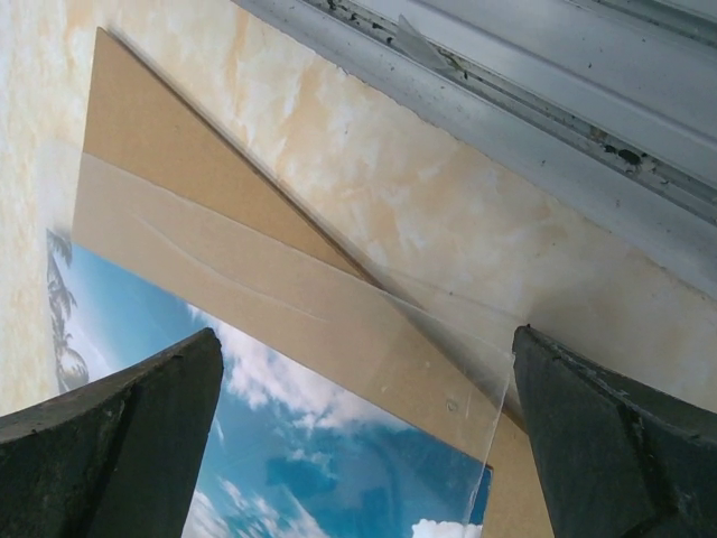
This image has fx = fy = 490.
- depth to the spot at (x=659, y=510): 7 cm
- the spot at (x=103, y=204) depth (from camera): 33 cm
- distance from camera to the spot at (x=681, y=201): 12 cm
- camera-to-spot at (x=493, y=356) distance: 15 cm
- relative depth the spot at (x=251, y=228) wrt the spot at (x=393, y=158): 6 cm
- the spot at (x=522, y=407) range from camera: 14 cm
